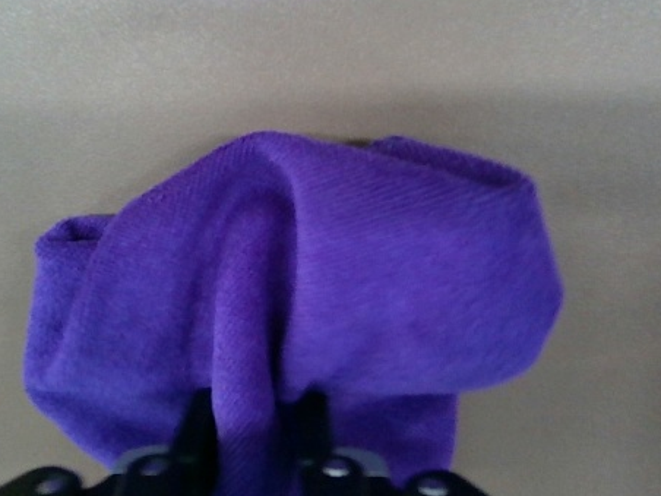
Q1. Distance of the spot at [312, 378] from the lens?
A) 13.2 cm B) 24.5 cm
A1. A

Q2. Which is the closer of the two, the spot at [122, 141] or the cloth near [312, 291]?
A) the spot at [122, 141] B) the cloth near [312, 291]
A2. B

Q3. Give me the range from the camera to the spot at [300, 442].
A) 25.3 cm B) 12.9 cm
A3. B

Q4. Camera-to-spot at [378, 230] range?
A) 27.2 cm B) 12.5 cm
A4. B

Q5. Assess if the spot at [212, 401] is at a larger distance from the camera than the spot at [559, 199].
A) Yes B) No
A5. B

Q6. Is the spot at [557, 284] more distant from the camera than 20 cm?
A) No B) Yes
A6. A

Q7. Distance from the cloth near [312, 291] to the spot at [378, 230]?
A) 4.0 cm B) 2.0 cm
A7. B

